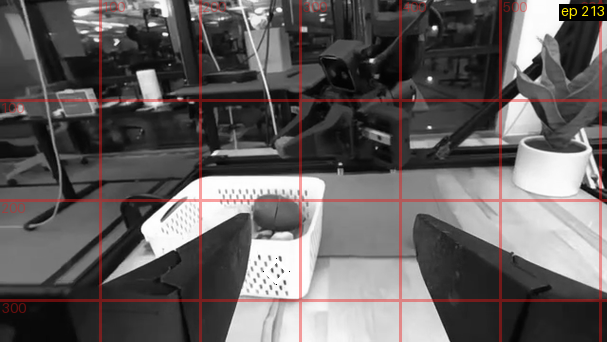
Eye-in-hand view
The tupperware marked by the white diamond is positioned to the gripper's left.
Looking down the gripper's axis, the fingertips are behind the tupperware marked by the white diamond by 16.5 centimeters.
